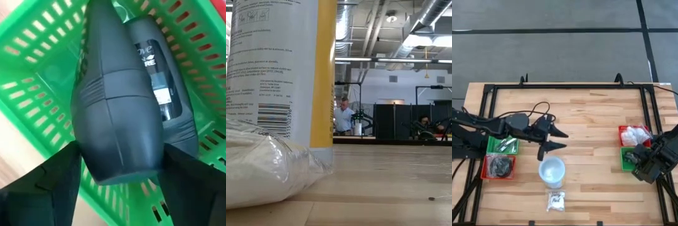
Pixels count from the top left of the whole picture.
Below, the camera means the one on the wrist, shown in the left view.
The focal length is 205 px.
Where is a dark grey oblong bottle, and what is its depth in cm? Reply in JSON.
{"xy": [115, 119], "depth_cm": 8.6}
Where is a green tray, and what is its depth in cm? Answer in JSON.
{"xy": [11, 69], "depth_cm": 12.8}
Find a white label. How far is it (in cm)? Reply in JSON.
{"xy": [159, 88], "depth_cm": 11.8}
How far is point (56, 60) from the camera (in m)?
0.154
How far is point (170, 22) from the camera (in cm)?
12.2
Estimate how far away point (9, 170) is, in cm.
17.4
